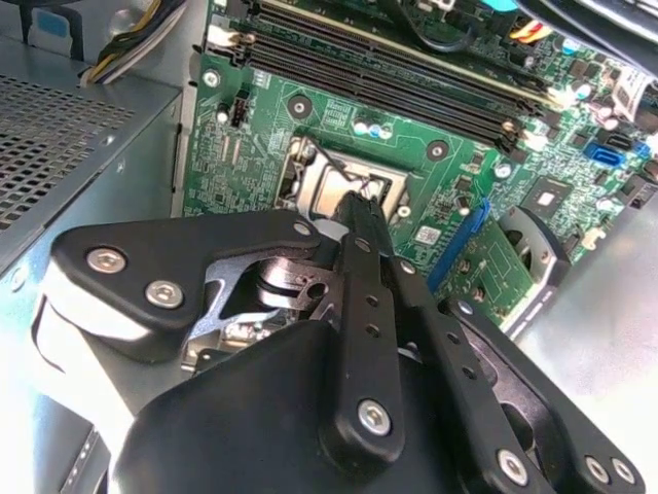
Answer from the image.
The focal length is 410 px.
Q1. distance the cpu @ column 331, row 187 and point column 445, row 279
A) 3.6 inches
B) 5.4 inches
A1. A) 3.6 inches

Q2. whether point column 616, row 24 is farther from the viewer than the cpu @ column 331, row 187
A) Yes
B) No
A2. B) No

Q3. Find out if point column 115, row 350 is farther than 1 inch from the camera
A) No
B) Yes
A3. B) Yes

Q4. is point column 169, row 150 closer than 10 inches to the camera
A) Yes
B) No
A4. A) Yes

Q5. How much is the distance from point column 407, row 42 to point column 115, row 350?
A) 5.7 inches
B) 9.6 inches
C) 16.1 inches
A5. A) 5.7 inches

